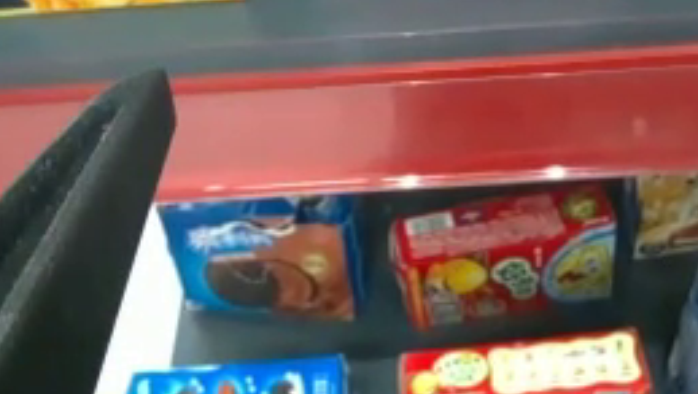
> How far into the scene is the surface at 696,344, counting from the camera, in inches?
18.6 inches
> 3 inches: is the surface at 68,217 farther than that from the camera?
yes
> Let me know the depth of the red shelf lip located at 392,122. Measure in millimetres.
257 millimetres
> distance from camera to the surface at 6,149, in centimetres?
27.2 centimetres
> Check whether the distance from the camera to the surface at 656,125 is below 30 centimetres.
yes
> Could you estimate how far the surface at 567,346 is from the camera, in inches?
19.8 inches
